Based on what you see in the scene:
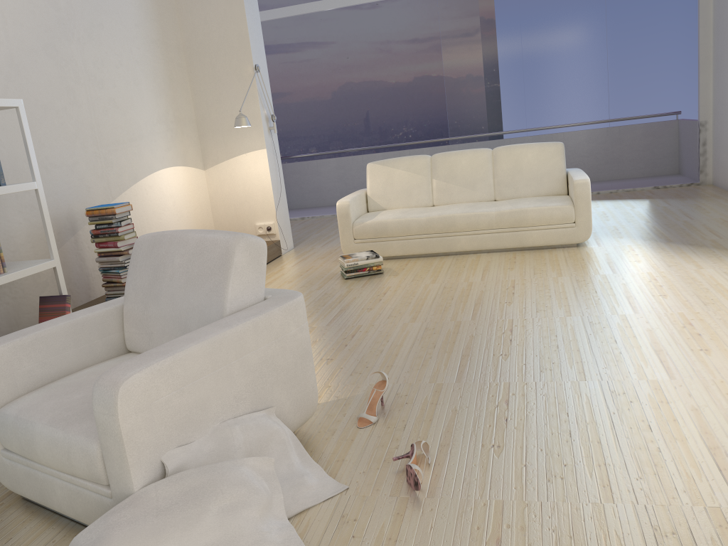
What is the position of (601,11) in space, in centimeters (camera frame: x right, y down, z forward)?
(284, -314, 756)

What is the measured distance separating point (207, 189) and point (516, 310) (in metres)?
3.88

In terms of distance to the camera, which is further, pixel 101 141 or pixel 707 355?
pixel 101 141

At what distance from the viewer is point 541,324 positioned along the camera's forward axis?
3.48 metres

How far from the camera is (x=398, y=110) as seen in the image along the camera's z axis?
45.6ft

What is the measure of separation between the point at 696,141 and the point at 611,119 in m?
1.03

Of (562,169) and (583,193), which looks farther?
(562,169)

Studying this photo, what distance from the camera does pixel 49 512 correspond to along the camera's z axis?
219cm

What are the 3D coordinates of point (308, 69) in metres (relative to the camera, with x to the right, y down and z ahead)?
(-1.14, -4.16, 12.87)

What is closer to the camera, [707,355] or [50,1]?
[707,355]

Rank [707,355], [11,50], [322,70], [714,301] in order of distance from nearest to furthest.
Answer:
[707,355]
[714,301]
[11,50]
[322,70]

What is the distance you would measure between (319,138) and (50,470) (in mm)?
11661

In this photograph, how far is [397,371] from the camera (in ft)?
10.1

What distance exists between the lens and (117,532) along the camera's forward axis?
169cm

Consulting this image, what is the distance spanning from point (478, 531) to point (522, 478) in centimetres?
31

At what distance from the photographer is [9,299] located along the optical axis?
398 cm

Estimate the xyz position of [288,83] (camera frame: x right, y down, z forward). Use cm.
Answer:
(-151, -383, 1273)

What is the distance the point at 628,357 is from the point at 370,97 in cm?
1149

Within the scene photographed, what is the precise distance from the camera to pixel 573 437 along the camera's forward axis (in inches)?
89.2

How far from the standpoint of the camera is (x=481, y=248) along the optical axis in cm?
542

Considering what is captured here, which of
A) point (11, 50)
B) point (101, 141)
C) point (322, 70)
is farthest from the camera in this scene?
point (322, 70)

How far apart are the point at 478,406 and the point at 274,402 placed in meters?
0.86

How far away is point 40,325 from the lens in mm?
2432
